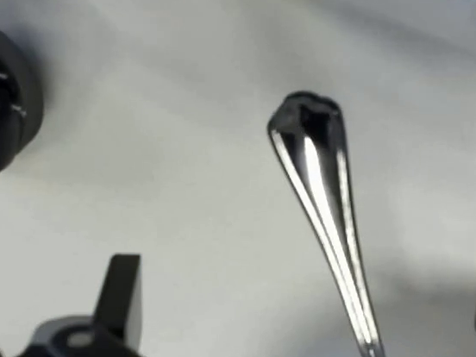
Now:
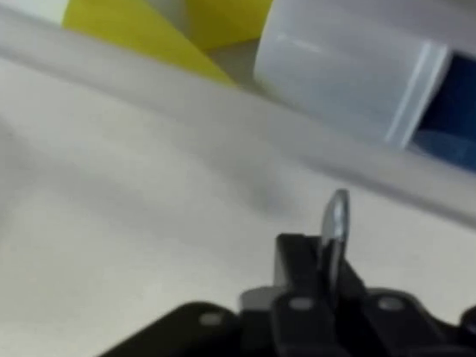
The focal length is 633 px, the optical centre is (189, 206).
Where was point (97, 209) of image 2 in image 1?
[174, 83]
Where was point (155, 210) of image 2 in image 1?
[226, 85]
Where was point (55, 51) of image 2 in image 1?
out of view
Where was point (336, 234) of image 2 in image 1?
moved
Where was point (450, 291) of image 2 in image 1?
out of view
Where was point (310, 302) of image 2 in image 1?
on the gripper
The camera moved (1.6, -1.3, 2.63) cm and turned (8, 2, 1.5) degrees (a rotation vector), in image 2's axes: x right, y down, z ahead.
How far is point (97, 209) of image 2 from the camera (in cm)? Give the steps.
Match in image 1: (174, 83)
Lens distortion: small
With the camera's turn undone = (174, 83) rotated by (-8, -2, -1.5) degrees = (150, 173)
Disparity in x = 150 − 97 = 53 px
Pixels from centre = 150 − 189 = -39 px
Depth = (focal length × move right − pixels from centre × move ahead) ÷ disparity = (633 × 1.6 − (-39) × 2.63) ÷ 53 = (1012.8 − (-102.57)) ÷ 53 = 1115.37 ÷ 53 = 21.0 cm
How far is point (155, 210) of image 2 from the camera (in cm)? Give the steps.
Match in image 1: (226, 85)
Lens distortion: small
With the camera's turn undone = (226, 85) rotated by (-8, -2, -1.5) degrees = (201, 174)
Disparity in x = 201 − 155 = 46 px
Pixels from centre = 201 − 189 = 12 px
Depth = (focal length × move right − pixels from centre × move ahead) ÷ disparity = (633 × 1.6 − 12 × 2.63) ÷ 46 = (1012.8 − 31.56) ÷ 46 = 981.24 ÷ 46 = 21.3 cm
